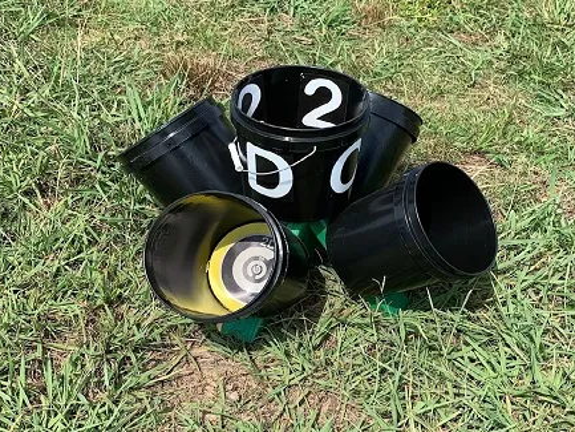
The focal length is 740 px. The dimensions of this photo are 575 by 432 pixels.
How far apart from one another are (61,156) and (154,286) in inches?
30.8

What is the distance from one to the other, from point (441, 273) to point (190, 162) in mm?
728

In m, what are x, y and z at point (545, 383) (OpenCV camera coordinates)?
(0.65, 0.43, 1.86)

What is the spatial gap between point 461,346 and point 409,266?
34cm

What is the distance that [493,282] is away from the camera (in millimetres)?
2098

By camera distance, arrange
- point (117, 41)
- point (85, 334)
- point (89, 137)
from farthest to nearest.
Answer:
point (117, 41)
point (89, 137)
point (85, 334)

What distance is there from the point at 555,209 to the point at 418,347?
2.50ft

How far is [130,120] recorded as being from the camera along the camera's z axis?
2515 mm

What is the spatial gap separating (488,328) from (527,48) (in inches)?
60.5

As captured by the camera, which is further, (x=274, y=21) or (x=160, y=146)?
(x=274, y=21)

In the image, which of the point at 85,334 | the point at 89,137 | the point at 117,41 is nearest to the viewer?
the point at 85,334

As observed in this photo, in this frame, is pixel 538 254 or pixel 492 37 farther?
pixel 492 37

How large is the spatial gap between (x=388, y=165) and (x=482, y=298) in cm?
46

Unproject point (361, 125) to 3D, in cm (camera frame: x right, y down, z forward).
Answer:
(18, -22, 179)

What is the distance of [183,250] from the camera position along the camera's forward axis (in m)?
2.00

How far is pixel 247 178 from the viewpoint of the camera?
195cm

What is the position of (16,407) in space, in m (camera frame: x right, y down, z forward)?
(-0.66, 0.46, 1.82)

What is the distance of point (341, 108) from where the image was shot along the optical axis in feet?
6.70

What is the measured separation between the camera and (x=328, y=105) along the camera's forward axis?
206cm

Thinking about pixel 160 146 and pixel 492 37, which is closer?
pixel 160 146

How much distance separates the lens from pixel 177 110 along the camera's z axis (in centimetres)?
260

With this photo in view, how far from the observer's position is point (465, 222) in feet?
6.55

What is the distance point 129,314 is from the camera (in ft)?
6.70
